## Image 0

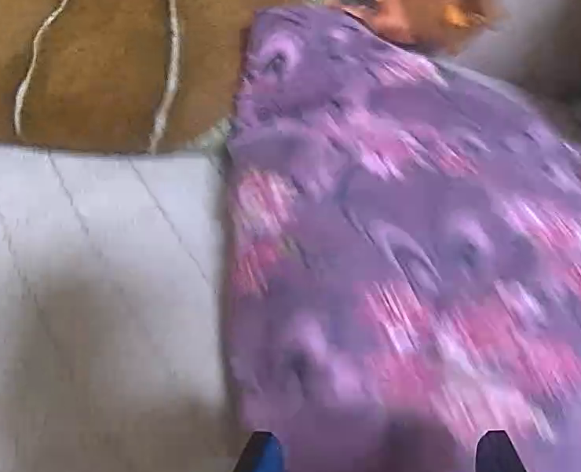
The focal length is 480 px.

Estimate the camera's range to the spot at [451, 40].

Maybe 30 cm.

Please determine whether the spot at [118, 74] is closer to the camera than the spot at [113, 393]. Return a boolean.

False

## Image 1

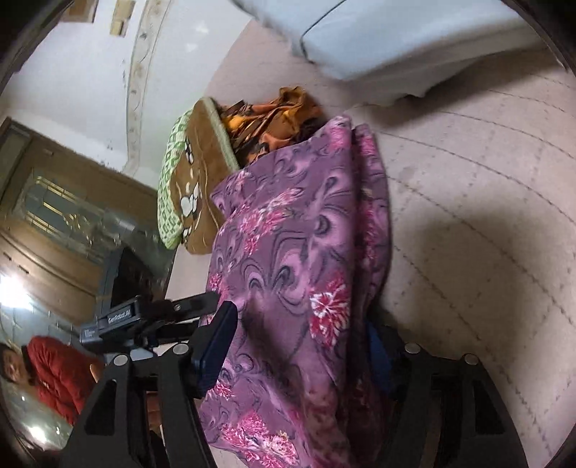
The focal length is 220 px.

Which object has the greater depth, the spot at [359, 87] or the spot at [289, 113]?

The spot at [289, 113] lies farther out.

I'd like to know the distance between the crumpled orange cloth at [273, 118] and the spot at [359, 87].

Estimated: 20 cm.

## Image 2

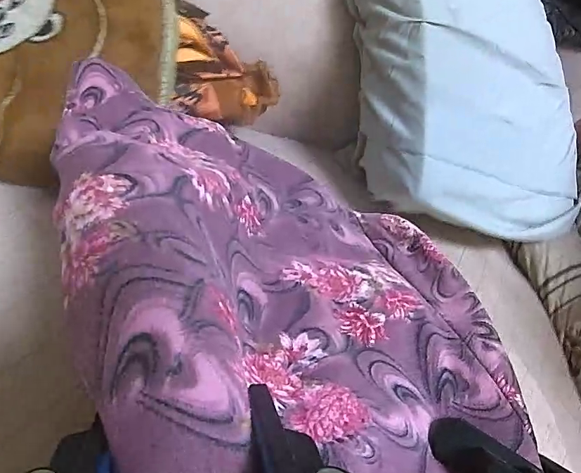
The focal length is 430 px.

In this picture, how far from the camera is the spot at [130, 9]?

About 33 cm.

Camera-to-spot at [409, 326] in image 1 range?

That's 9 cm.

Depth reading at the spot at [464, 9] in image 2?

Depth: 39 cm.

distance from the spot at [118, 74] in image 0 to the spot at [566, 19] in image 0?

They're about 31 cm apart.

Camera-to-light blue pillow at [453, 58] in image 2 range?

The light blue pillow at [453, 58] in image 2 sits about 38 cm away.

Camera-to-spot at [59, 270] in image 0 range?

Somewhere near 18 cm.

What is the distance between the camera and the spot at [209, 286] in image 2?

Looks like 12 cm.

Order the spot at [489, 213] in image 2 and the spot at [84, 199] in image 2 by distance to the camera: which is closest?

That's the spot at [84, 199] in image 2.

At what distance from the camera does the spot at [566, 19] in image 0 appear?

Depth: 30 cm.

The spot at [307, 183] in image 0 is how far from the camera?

Estimated at 19 cm.

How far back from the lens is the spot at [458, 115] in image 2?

It's 39 cm away.

